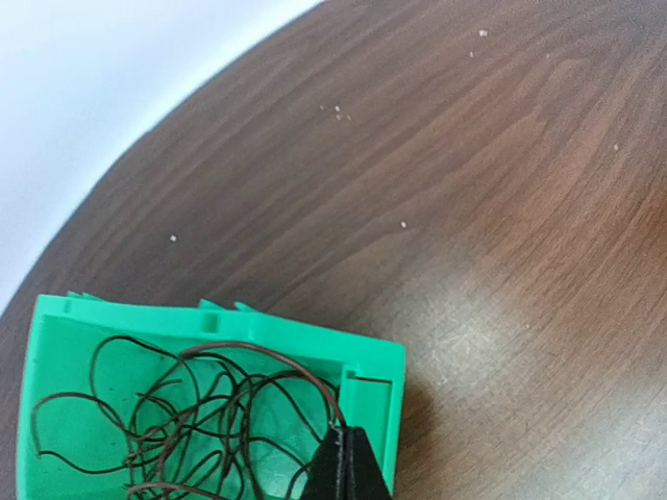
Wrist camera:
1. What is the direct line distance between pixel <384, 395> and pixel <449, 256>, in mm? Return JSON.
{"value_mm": 81}
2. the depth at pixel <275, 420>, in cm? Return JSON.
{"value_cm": 16.4}
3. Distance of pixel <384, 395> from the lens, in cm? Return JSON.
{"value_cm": 12.4}
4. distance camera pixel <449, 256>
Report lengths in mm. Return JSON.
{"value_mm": 173}
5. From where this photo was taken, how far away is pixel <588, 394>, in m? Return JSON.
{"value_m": 0.131}
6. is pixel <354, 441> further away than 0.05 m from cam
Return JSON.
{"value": true}
